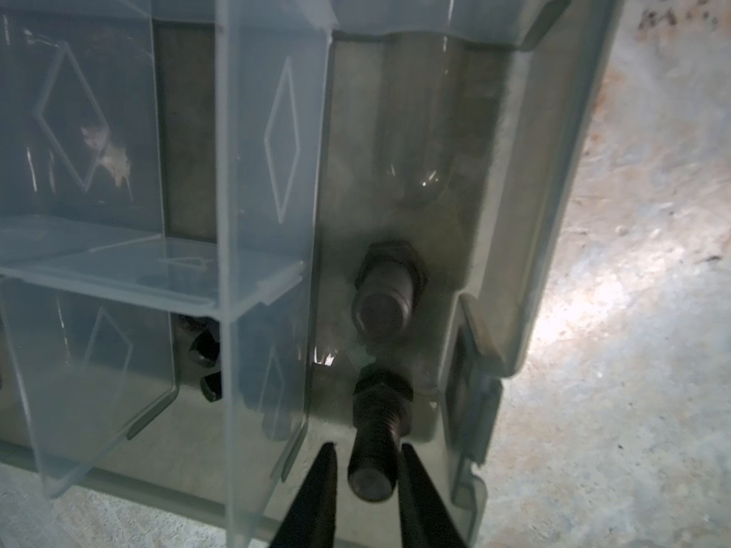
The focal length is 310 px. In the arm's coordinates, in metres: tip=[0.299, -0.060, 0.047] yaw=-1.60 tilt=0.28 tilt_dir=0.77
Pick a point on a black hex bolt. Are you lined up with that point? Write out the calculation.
Black hex bolt: pixel (383, 391)
Going straight down, the gripper lands at: (368, 450)
Gap right in the picture ~ 0.001 m
Gap up in the picture ~ 0.003 m
Picture right, in the arm's axes = (cos(yaw), sin(yaw)) = (cos(-1.60), sin(-1.60)) = (-0.029, -1.000)
Picture up, in the arm's axes = (-sin(yaw), cos(yaw)) = (1.000, -0.029)
Move = gap right * picture right + gap up * picture up = 0.001 * (-0.029, -1.000) + 0.003 * (1.000, -0.029) = (0.003, -0.001) m
Target = tip + move = (0.299, -0.060) + (0.003, -0.001) = (0.302, -0.061) m
Length of the move = sqrt(0.003**2 + (-0.001)**2) = 0.003 m
Lined up (within 0.02 m)? 0.003 < 0.02, so yes
